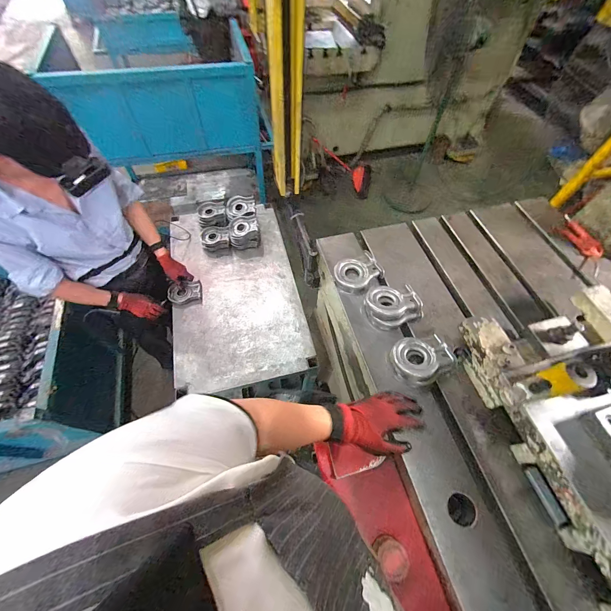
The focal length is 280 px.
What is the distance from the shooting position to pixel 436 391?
62.1 centimetres

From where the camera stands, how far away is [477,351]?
0.603 m

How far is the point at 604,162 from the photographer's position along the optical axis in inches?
37.91

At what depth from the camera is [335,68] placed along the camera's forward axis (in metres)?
2.025

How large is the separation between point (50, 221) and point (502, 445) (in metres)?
1.252

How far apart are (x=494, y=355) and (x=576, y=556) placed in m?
0.351

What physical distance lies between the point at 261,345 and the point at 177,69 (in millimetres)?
1481

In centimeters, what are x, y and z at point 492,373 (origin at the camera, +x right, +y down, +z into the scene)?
(38.2, 13.9, 57.8)

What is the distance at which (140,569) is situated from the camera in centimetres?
13.4

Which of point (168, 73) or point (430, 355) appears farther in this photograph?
point (168, 73)

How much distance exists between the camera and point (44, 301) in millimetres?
1316

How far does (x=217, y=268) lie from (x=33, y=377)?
85.3cm

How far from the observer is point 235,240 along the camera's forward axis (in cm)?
126.0

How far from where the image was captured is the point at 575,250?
847mm

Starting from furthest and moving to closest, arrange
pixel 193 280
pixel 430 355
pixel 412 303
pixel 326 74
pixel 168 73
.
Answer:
pixel 326 74, pixel 168 73, pixel 193 280, pixel 412 303, pixel 430 355

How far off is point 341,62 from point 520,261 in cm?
195.8

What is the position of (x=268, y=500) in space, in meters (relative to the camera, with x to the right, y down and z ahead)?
(-0.029, 0.151, 0.219)

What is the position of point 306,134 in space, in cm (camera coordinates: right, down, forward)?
(1.0, -150.2, 247.8)

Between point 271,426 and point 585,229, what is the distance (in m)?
1.099

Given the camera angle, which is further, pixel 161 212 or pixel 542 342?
pixel 161 212

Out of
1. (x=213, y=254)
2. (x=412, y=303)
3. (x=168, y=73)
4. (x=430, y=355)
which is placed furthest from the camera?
(x=168, y=73)

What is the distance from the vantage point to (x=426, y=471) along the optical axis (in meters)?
0.549

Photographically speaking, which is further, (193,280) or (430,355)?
(193,280)
